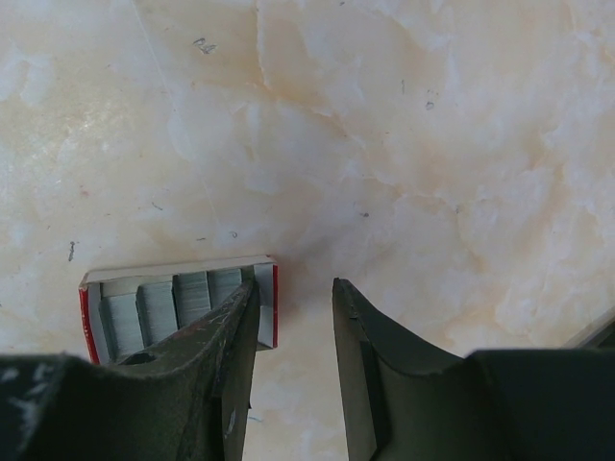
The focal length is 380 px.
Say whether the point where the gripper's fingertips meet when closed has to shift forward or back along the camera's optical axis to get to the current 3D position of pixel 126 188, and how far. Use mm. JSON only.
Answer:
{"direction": "back", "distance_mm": 21}

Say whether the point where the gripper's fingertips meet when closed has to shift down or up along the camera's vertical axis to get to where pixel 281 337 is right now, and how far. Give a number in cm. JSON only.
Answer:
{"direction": "down", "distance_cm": 2.5}

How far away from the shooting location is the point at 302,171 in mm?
145

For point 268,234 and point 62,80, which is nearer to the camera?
point 62,80

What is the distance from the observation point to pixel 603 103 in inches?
7.03

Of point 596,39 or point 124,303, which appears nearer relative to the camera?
point 124,303

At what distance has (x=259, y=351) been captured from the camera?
0.537 ft

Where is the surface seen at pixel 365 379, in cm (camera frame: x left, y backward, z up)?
(-1.2, -7.6, -2.9)

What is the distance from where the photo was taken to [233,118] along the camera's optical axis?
132mm

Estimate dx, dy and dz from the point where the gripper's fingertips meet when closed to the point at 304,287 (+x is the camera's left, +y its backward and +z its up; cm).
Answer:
(-0.2, -1.1, -0.3)

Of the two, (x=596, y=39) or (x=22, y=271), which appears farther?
(x=596, y=39)

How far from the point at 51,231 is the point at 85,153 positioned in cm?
2.9

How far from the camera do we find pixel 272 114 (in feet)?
0.443

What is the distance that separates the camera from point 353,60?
138 mm

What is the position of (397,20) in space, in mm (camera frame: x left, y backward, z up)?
(-33, -138, 79)

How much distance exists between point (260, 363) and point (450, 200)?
0.111m

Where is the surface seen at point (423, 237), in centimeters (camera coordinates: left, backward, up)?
(-5.3, -17.1, -0.2)

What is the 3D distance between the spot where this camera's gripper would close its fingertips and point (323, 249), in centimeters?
1.9

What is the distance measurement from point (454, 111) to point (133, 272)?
0.465 feet

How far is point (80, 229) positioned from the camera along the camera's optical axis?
0.419 ft

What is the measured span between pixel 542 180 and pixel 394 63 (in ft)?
0.321

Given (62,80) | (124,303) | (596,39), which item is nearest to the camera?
(62,80)

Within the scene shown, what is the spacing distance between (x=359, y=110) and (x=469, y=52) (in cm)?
5.3

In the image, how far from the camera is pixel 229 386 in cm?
8.2

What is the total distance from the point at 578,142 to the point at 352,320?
16.0 centimetres

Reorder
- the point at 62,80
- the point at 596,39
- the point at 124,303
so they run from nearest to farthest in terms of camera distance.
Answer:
the point at 62,80
the point at 124,303
the point at 596,39

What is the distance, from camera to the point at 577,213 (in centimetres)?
19.5
